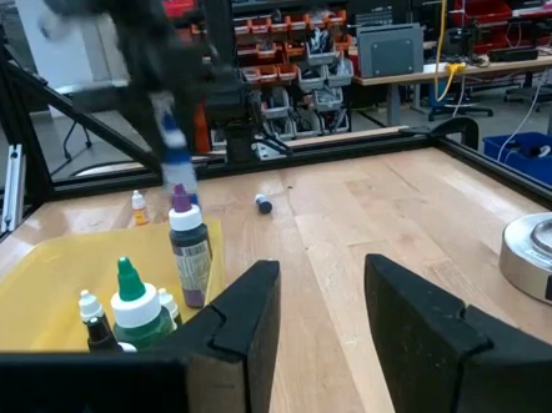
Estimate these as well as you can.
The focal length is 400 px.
How far would my fingertips travel in a straight line to get to the purple-capped bottle located at column 189, row 247 (cm)? Round it.

Roughly 26 centimetres

